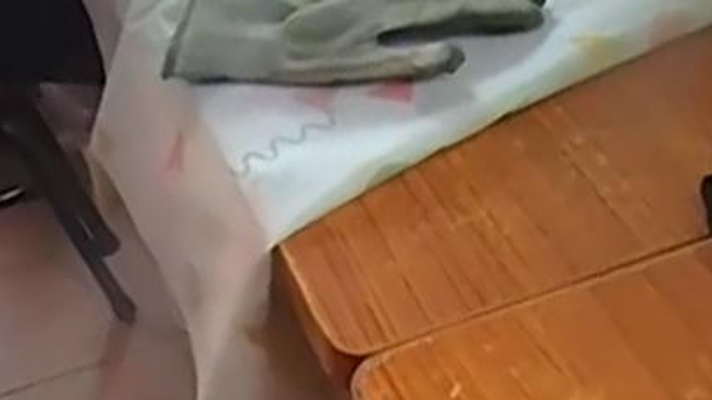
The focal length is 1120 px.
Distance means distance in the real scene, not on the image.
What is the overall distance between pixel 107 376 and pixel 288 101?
0.646 m

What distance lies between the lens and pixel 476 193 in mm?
561

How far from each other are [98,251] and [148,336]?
135mm

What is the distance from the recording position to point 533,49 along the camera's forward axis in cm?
62.6

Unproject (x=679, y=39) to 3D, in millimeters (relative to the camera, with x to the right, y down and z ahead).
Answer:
(187, -93, 640)

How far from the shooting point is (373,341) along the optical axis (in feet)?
1.642

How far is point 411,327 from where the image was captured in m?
0.507

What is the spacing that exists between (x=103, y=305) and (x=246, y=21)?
2.514 feet

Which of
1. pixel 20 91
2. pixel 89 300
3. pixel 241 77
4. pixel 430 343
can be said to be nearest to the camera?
pixel 430 343

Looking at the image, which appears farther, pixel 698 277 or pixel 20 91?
pixel 20 91

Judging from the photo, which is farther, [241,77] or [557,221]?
[241,77]

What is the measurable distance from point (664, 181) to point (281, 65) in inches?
8.28

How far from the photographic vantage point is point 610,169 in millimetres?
573

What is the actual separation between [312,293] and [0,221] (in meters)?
0.868

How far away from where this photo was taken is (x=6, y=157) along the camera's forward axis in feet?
3.667

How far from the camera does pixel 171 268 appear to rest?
2.119ft

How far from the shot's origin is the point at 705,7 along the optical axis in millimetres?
653

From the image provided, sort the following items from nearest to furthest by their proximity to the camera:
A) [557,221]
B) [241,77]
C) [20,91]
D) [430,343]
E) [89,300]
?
[430,343], [557,221], [241,77], [20,91], [89,300]

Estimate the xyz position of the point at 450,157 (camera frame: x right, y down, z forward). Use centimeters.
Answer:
(4.8, -2.2, 57.6)

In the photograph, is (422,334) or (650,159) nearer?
(422,334)

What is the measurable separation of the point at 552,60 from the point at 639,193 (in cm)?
10.2

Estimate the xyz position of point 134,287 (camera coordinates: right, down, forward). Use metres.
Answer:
(-0.233, 0.093, 1.194)

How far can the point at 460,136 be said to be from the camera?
58.6cm
